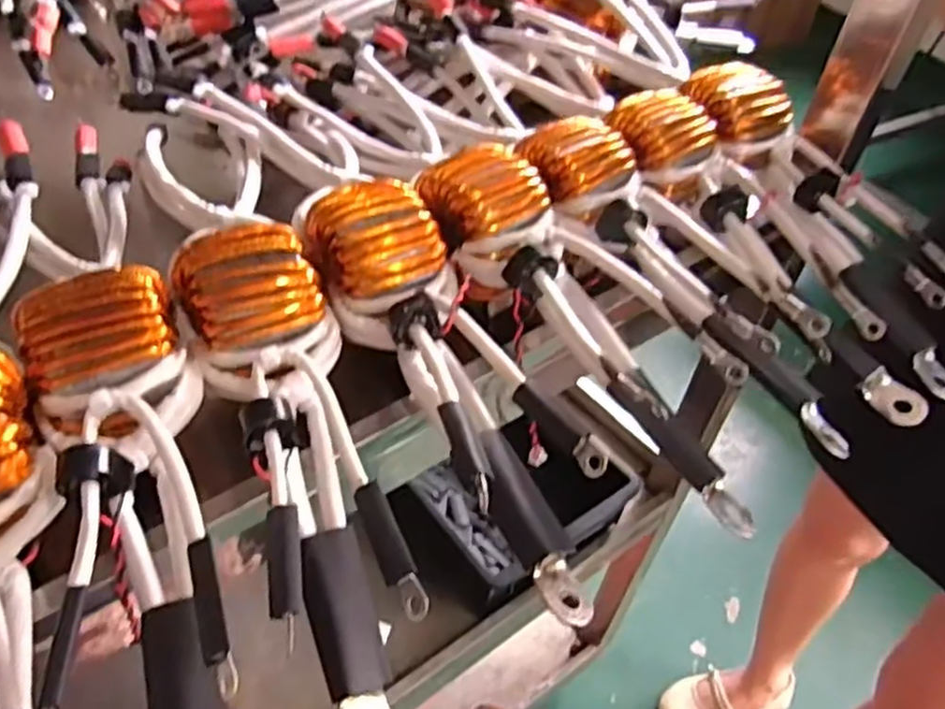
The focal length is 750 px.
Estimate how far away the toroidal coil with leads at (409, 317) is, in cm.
35.8
